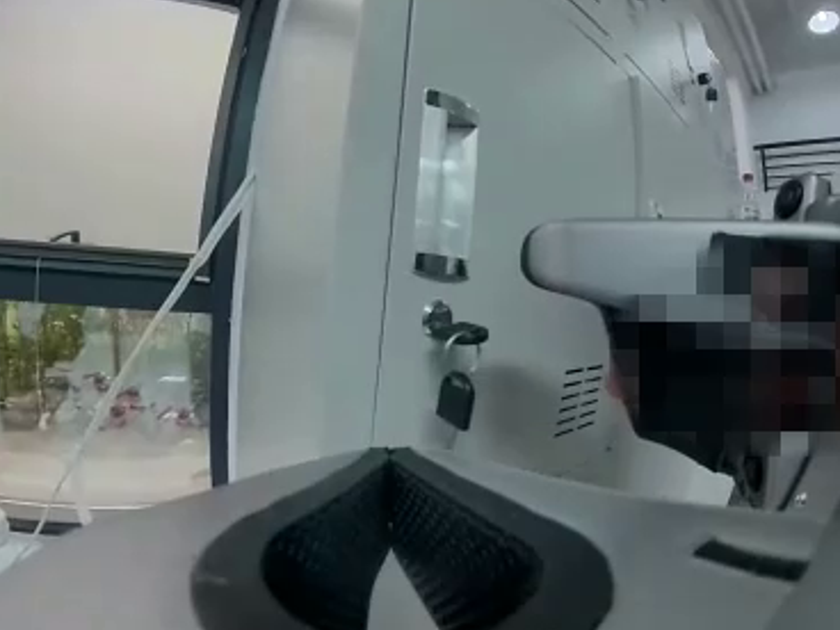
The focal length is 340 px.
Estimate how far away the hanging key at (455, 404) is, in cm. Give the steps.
Actual size ≈ 2.9 cm
Edges: (455, 370), (455, 430)
Size in pixels = 430 − 370 = 60 px
Distance = focal length × actual size ÷ size in pixels = 340 × 2.9 ÷ 60 = 16.4 cm
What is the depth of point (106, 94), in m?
0.691
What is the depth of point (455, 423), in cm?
15.5
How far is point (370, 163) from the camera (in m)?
0.166
